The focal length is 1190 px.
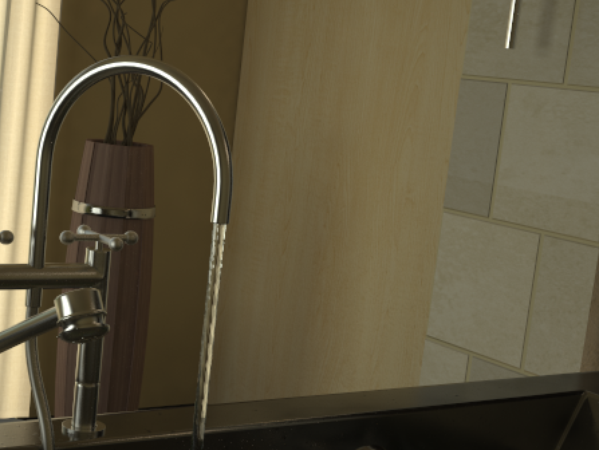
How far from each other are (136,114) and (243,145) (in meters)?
1.01

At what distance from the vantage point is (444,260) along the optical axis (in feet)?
9.22

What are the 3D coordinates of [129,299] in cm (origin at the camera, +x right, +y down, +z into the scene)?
(-44, 19, 304)

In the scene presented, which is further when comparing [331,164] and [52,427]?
[331,164]

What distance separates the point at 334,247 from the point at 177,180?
0.66m

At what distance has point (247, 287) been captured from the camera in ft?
13.2

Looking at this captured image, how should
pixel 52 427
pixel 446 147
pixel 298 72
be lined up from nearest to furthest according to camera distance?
pixel 52 427, pixel 446 147, pixel 298 72

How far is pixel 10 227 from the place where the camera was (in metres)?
3.64

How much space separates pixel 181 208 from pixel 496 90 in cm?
160

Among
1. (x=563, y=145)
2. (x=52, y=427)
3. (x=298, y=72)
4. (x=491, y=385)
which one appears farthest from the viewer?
(x=298, y=72)

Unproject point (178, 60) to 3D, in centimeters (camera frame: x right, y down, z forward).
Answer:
(-40, -54, 393)

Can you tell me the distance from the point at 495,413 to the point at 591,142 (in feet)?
2.80

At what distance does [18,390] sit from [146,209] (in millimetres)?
1034

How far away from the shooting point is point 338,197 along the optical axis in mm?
3645

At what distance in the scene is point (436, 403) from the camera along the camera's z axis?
1.75m

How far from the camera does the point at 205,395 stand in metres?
1.26

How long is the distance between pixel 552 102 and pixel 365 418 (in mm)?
1133

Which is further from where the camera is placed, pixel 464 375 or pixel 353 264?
pixel 353 264

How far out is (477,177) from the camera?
2730 mm

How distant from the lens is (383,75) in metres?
3.49

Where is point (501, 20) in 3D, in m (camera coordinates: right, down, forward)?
(0.45, -0.45, 2.68)

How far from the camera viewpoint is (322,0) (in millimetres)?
3720

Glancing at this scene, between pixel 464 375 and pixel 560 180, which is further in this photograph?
pixel 464 375
